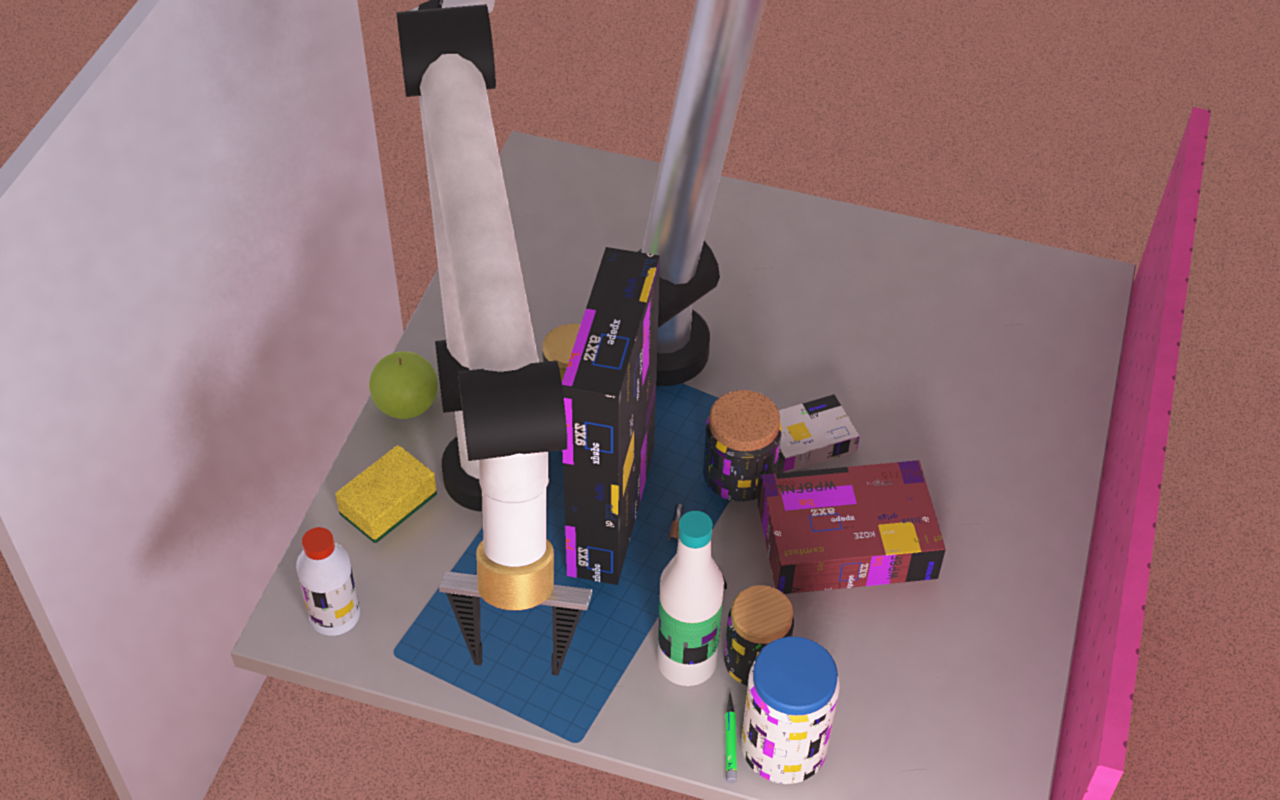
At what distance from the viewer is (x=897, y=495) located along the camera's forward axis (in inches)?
69.56

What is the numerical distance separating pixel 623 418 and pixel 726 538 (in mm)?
274

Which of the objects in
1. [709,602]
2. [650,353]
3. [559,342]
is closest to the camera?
[709,602]

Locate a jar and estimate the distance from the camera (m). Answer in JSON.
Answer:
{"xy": [789, 709], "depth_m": 1.506}

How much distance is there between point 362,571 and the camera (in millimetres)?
1763

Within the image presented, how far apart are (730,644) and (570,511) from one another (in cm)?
20.4

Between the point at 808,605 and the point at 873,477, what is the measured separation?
0.154 meters

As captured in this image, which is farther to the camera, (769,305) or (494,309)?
(769,305)

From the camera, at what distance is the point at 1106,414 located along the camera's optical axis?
191.3 cm

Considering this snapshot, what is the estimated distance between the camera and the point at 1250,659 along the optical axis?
242.9 centimetres

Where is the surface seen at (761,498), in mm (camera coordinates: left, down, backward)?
(-129, 104, -1793)

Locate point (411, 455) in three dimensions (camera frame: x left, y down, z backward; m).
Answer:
(0.245, 0.060, -1.815)

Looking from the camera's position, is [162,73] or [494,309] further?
[162,73]

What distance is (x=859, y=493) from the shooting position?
176.8 cm

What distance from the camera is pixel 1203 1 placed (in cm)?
343.3

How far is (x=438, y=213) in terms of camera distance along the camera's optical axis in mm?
1576

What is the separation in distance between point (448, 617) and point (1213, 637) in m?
1.264

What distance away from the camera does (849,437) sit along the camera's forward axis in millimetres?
1849
